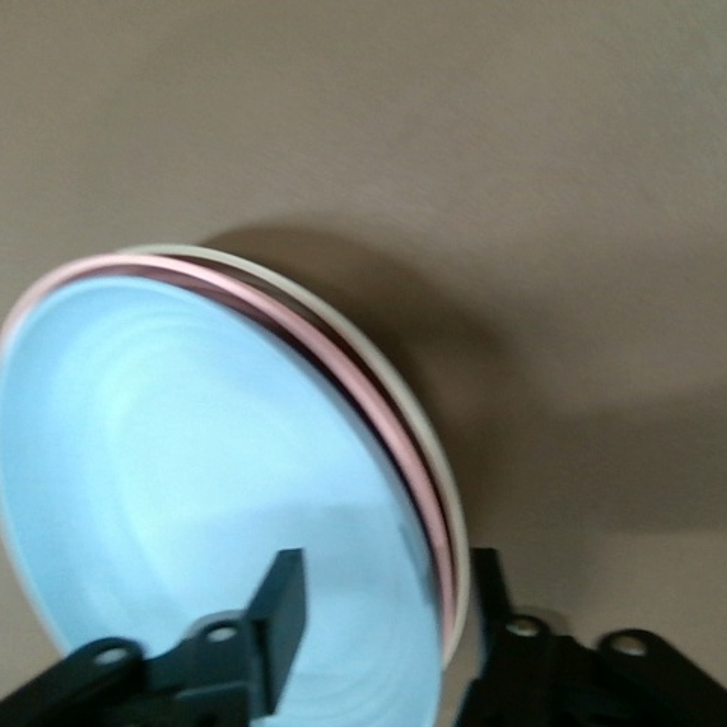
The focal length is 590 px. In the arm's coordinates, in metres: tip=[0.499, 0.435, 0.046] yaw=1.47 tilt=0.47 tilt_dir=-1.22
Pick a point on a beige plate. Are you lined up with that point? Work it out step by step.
Beige plate: pixel (455, 511)
Spot straight below the gripper: (410, 548)
Error right in the image ~ 0.014 m
Error up in the image ~ 0.017 m
Image right, in the arm's axes = (cos(yaw), sin(yaw)) = (cos(1.47), sin(1.47)) = (0.101, 0.995)
Image up, in the arm's axes = (-sin(yaw), cos(yaw)) = (-0.995, 0.101)
Move = error right * image right + error up * image up = 0.014 * (0.101, 0.995) + 0.017 * (-0.995, 0.101) = (-0.016, 0.016) m
Goal = tip + move = (0.499, 0.435) + (-0.016, 0.016) = (0.483, 0.451) m
Length of the move = sqrt((-0.016)**2 + 0.016**2) = 0.023 m
Lined up (within 0.02 m)? 0.023 >= 0.02, so no
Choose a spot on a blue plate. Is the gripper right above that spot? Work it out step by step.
Blue plate: pixel (194, 468)
Spot straight below the gripper: (410, 548)
Error right in the image ~ -0.091 m
Error up in the image ~ 0.005 m
Image right, in the arm's axes = (cos(yaw), sin(yaw)) = (cos(1.47), sin(1.47)) = (0.101, 0.995)
Image up, in the arm's axes = (-sin(yaw), cos(yaw)) = (-0.995, 0.101)
Move = error right * image right + error up * image up = -0.091 * (0.101, 0.995) + 0.005 * (-0.995, 0.101) = (-0.014, -0.090) m
Goal = tip + move = (0.499, 0.435) + (-0.014, -0.090) = (0.485, 0.345) m
Length of the move = sqrt((-0.014)**2 + (-0.090)**2) = 0.091 m
Lined up (within 0.02 m)? 0.091 >= 0.02, so no
